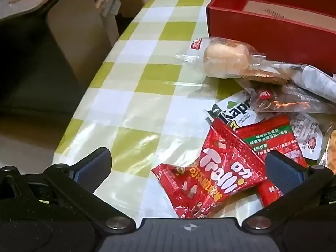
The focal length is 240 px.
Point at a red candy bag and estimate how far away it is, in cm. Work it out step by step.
Location: (214, 176)
Opposite edges: (167, 195), (248, 146)
Size in pixels = sqrt((248 - 167)**2 + (195 - 146)**2) = 95 px
Actual size ~ 9.4 cm
Distance from the camera = focal length * actual size / size in pixels = 240 * 9.4 / 95 = 23.7 cm
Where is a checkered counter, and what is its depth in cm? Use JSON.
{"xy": [133, 86], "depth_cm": 33.4}
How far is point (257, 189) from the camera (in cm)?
22.1
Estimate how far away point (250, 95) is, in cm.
28.2
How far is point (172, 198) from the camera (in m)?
0.219
